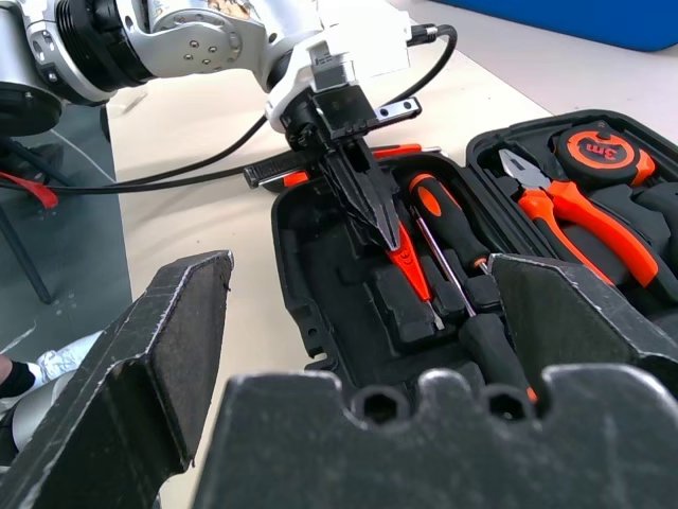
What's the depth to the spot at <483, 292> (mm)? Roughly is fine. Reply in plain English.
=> The scene depth at the spot at <483, 292> is 237 mm.
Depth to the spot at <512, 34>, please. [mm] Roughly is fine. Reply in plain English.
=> Looking through the camera, the spot at <512, 34> is about 492 mm away.
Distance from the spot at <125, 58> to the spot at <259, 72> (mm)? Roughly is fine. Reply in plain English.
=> Measured point to point, the spot at <259, 72> and the spot at <125, 58> are 82 mm apart.
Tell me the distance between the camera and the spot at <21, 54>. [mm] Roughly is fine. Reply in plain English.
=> Measured from the camera, the spot at <21, 54> is 251 mm away.
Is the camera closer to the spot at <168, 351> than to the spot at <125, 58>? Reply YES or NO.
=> YES
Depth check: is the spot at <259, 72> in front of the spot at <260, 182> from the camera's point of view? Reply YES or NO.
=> YES
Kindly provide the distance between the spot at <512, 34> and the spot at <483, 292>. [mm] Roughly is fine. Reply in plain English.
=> A straight line from the spot at <512, 34> to the spot at <483, 292> would be 399 mm long.
